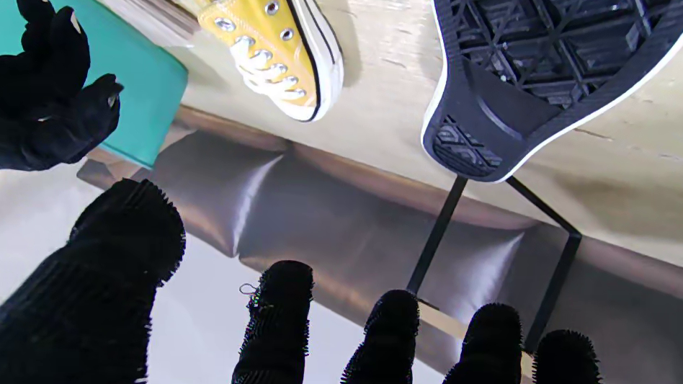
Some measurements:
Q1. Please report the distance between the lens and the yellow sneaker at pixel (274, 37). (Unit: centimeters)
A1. 24.2 centimeters

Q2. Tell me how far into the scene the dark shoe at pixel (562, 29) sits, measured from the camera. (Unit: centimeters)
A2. 12.8 centimeters

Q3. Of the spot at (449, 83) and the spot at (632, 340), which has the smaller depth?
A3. The spot at (449, 83)

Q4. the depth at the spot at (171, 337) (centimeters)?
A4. 64.3 centimeters

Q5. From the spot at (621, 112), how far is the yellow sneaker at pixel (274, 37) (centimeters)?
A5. 21.1 centimeters

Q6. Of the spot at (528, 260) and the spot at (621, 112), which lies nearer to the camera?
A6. The spot at (621, 112)

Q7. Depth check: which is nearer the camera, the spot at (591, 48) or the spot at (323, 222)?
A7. The spot at (591, 48)

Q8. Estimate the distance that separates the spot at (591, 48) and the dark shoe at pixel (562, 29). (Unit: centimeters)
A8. 1.1 centimeters

